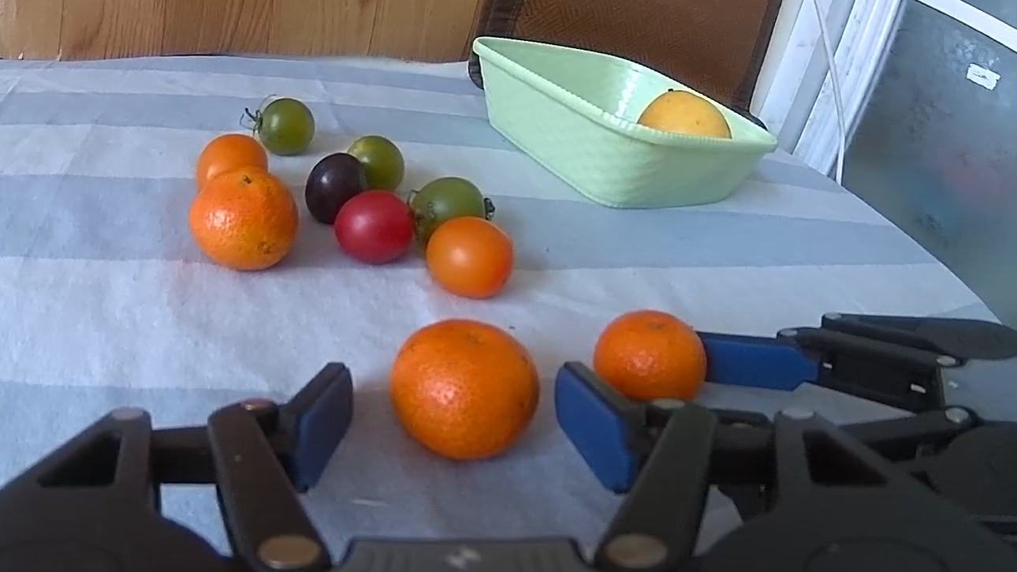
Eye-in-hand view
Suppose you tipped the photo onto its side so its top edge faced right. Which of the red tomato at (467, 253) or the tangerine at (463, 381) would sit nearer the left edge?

the tangerine

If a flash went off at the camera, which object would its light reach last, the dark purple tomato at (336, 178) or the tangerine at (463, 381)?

the dark purple tomato

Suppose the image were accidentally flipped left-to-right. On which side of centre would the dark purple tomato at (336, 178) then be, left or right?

right

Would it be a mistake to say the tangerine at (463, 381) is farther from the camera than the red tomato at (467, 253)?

yes

